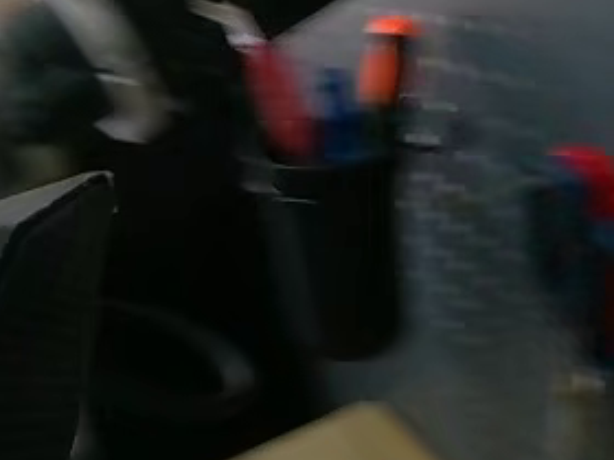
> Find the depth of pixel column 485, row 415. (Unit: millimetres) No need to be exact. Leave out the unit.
549
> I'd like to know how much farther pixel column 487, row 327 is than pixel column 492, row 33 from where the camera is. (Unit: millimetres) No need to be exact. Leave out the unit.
104
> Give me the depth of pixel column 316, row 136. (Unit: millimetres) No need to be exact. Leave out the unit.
424
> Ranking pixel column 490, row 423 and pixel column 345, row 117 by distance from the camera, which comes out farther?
pixel column 490, row 423
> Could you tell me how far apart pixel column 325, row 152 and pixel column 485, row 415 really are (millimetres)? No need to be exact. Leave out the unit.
223
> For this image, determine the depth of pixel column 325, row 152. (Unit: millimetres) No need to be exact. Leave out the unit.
420
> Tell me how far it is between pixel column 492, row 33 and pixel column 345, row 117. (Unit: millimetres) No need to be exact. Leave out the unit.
83
